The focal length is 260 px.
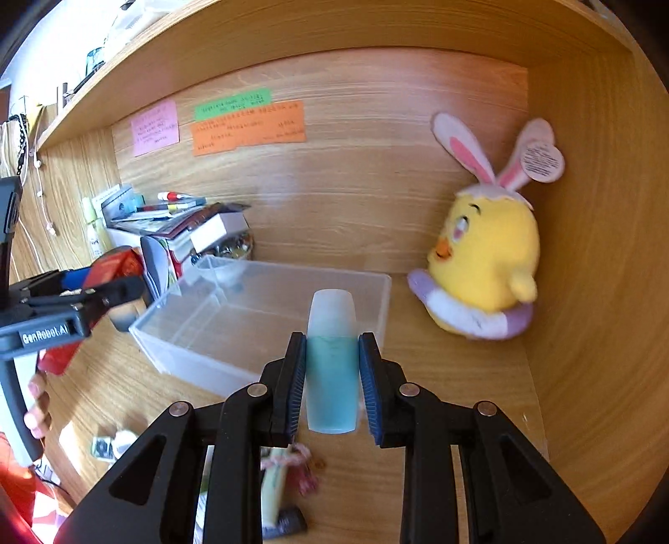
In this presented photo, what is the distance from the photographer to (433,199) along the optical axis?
337 mm

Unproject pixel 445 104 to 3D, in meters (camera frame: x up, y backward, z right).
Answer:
(0.225, -0.255, 0.149)

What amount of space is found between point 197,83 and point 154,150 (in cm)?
17.0

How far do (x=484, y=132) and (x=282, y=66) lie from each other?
29.1cm

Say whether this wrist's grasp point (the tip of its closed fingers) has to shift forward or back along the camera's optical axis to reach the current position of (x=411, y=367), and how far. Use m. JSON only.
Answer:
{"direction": "forward", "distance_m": 0.134}

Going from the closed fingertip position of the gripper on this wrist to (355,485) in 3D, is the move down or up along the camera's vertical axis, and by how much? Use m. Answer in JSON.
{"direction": "down", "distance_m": 0.136}

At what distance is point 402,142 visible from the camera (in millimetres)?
304

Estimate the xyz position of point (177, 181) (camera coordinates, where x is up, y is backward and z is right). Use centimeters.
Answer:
(18.4, -40.9, -29.1)

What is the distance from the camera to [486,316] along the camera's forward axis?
0.690ft

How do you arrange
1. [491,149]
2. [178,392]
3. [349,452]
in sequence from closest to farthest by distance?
[349,452] < [178,392] < [491,149]

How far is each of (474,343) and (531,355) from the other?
81 mm

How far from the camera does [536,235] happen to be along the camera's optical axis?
19.5 centimetres

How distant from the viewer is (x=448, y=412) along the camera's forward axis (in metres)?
0.065

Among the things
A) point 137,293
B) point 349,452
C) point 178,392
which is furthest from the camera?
point 178,392

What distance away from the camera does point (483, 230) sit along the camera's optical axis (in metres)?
0.217

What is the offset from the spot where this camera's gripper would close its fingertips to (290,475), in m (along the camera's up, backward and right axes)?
(-0.132, -0.043, -0.035)

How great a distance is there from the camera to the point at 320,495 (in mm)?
157

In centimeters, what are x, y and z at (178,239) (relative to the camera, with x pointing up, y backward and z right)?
(6.1, -36.0, -24.2)

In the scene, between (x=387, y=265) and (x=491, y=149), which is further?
(x=387, y=265)

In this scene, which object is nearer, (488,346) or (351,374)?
(351,374)

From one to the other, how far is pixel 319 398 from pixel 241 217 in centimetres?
37.3

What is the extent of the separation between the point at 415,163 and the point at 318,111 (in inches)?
5.99

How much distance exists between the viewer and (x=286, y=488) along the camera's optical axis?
6.33 inches

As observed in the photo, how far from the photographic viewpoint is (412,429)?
0.060 m

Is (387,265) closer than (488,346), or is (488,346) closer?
(488,346)

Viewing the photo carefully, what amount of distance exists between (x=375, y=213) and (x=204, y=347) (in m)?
0.304

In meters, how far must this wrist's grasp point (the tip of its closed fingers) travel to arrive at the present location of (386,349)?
0.178
